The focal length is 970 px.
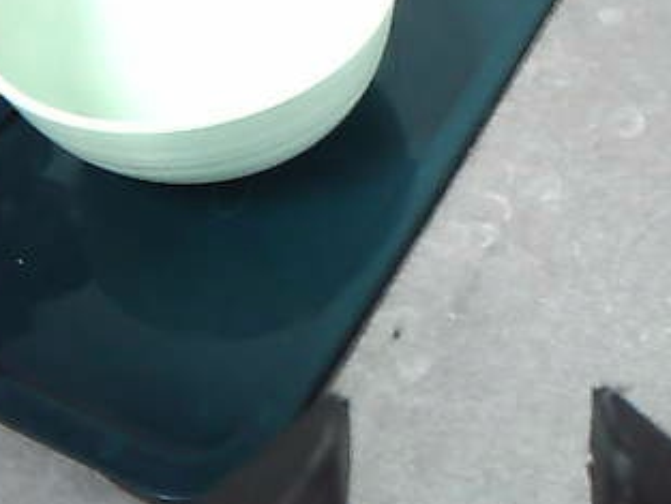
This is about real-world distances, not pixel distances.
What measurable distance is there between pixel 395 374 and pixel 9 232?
0.138m

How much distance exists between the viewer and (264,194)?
33.3cm

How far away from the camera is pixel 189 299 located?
1.025 ft

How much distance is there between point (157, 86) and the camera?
1.150 feet

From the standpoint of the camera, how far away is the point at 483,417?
0.281m

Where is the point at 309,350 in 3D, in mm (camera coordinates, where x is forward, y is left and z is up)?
(293, 7, -29)

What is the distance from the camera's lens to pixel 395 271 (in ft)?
1.027

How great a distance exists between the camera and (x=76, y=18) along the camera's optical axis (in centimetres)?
33.3

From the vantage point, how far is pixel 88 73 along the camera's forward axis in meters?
0.334

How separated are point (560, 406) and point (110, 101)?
0.592ft

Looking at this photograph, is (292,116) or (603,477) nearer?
(603,477)

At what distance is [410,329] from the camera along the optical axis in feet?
0.986

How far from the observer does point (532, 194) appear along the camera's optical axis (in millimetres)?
324

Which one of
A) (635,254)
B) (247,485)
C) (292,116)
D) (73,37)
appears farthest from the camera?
(73,37)

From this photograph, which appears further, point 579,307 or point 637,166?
point 637,166

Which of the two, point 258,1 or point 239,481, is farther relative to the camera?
point 258,1

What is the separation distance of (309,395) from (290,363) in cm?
1.2

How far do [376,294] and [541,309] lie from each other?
5.2 centimetres

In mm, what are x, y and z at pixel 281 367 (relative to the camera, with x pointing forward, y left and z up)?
(294, 15, -34)

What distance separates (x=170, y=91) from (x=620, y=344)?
0.588 feet

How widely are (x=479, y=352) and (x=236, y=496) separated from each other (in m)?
0.201

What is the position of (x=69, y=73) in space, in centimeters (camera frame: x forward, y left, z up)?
(32.7, 8.5, 5.8)

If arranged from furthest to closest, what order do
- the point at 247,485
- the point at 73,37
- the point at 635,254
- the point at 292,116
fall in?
the point at 73,37 > the point at 635,254 > the point at 292,116 > the point at 247,485
